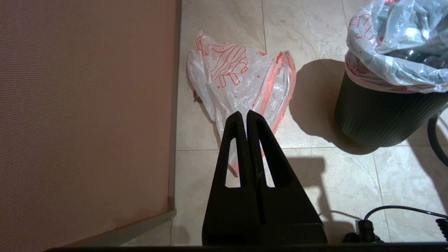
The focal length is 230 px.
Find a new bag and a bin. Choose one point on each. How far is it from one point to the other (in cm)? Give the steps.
New bag: at (241, 74), depth ≈ 64.3 cm
Bin: at (377, 116), depth ≈ 51.9 cm
Difference across the image ≈ 32.6 cm
Depth difference = 64.3 - 51.9 = 12.4 cm
Total distance = √(difference across the image² + depth difference²) = √(32.6² + 12.4²) = 34.9 cm
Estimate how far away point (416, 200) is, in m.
0.669
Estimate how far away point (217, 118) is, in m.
0.683
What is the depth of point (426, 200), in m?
0.670
